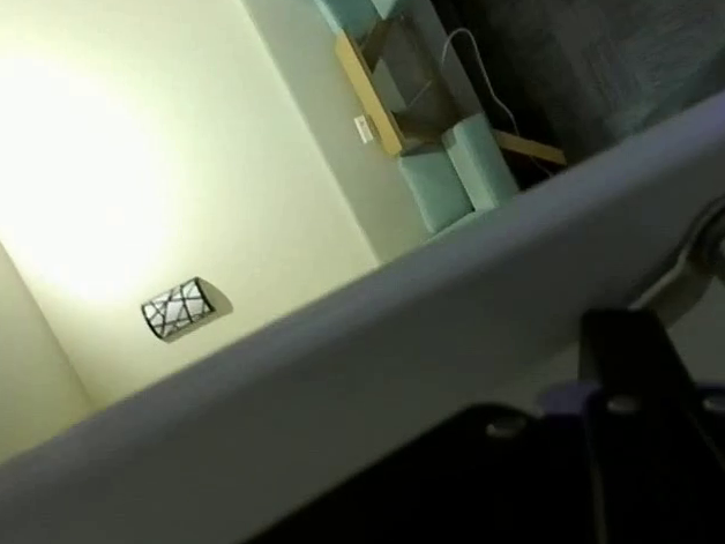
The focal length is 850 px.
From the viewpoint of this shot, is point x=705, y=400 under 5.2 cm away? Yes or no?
No.

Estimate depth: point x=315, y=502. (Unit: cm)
10.4 cm, roughly.

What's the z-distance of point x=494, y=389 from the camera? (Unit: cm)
Looks like 16.6 cm.

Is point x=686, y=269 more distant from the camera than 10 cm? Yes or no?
Yes.

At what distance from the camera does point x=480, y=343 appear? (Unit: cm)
Close to 16.0 cm.

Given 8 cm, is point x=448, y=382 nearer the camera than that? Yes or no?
No.

